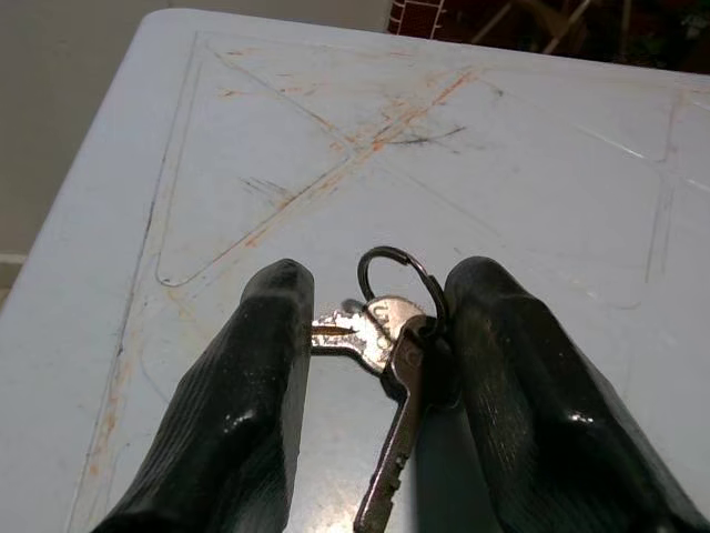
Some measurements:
(1) Based on this photo, what's the distance between the surface at (251, 410) and the surface at (634, 132)?
Solution: Around 9.3 inches.
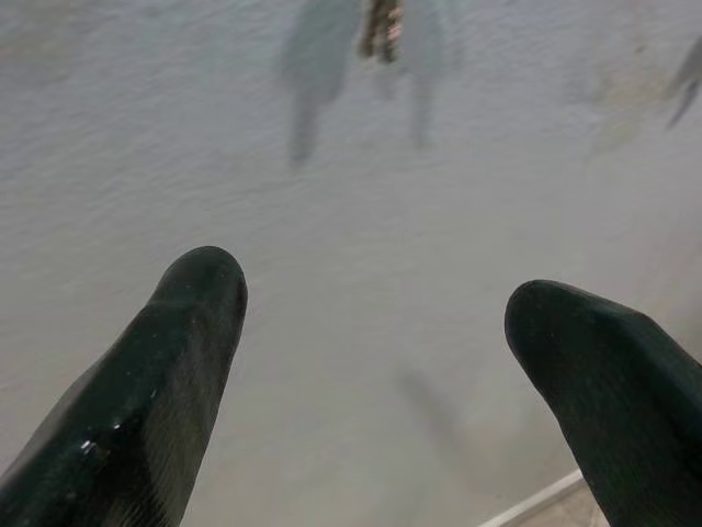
(2) Based on this photo, what's the distance between the surface at (54, 286) and the surface at (21, 161)?
Solution: Around 1.9 inches.
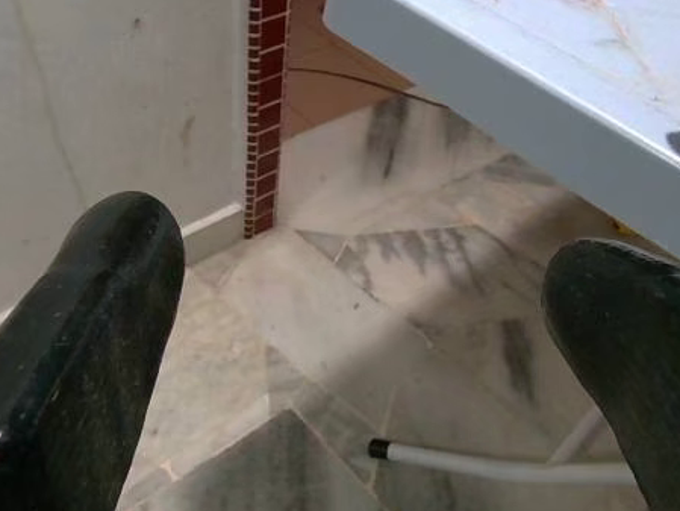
(3) Based on this photo, what's the distance between the surface at (138, 375) and the surface at (412, 172)?
Solution: Around 48.3 inches.
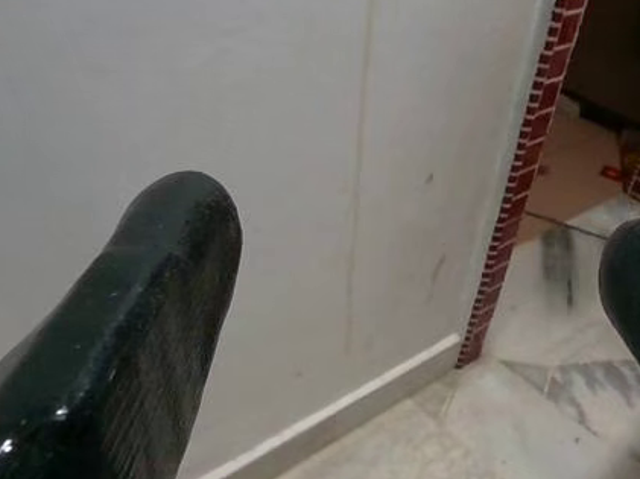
(4) Based on this photo, what's the distance between the surface at (198, 44) and the surface at (526, 447)?
Solution: Around 33.4 inches.
